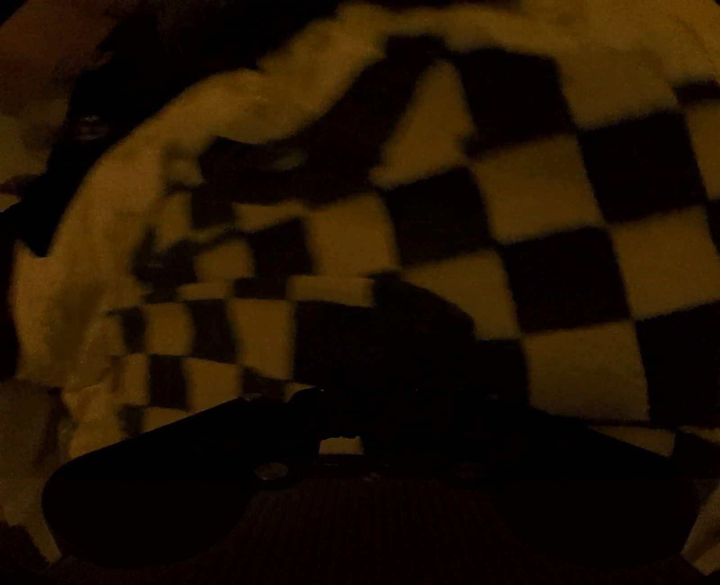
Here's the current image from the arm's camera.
(1) Which one is less deep in the scene, the checkered garment @ column 563, row 216 or the spot at pixel column 362, row 258? Tell me briefly.
Solution: That's the checkered garment @ column 563, row 216.
(2) Find the distance between the spot at pixel column 578, row 357 and the camera. Tell me briefly.
Solution: Around 0.11 m.
(3) What's the z-distance of the spot at pixel column 82, row 354 from the camera? Tell me briefly.
Solution: Roughly 0.33 m from the viewpoint.
(4) Between the spot at pixel column 115, row 283 and the spot at pixel column 169, row 235, what's closest to the camera? Tell me briefly.
Solution: Should be the spot at pixel column 169, row 235.
(5) Estimate the real-world distance between the spot at pixel column 169, row 235 and the checkered garment @ column 563, row 216. Tell me briefly.
Solution: It's about 0.28 m.
(6) Is it the case that the spot at pixel column 230, row 357 lies farther from the camera than the spot at pixel column 339, row 288?
Solution: Yes
